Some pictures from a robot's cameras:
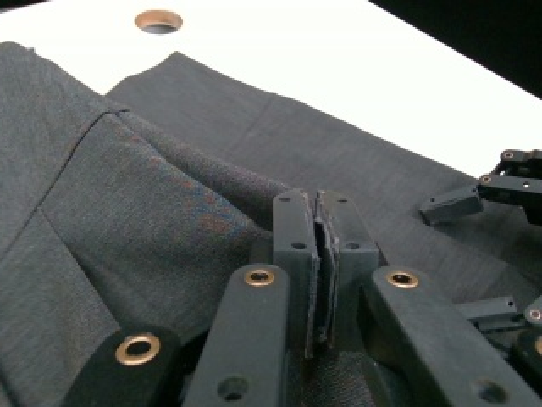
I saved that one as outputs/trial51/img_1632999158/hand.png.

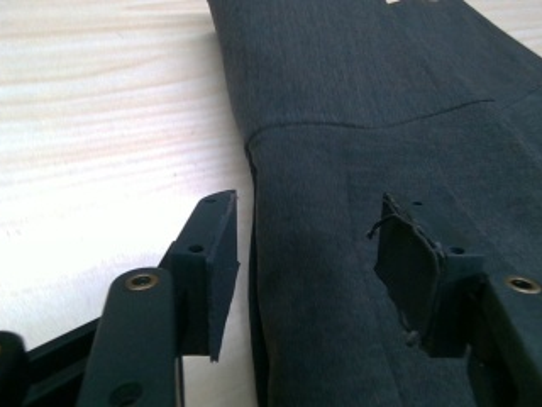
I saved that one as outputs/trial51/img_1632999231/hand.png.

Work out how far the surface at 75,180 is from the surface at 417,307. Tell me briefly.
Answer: Straight line: 145 millimeters.
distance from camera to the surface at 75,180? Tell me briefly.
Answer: I'd say 159 millimeters.
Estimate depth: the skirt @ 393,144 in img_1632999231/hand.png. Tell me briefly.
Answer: It's 198 millimeters away.
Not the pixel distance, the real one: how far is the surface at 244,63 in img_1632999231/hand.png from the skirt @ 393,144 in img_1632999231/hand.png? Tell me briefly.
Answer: About 91 millimeters.
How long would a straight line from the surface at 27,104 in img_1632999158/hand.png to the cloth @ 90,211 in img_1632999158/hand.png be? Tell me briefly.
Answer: roughly 109 millimeters
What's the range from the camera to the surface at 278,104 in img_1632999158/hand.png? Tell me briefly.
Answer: I'd say 313 millimeters.
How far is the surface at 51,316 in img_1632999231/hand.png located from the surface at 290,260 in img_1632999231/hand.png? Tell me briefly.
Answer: The distance is about 87 millimeters.
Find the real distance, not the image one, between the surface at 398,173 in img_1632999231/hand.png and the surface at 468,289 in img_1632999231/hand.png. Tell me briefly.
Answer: Somewhere around 123 millimeters.
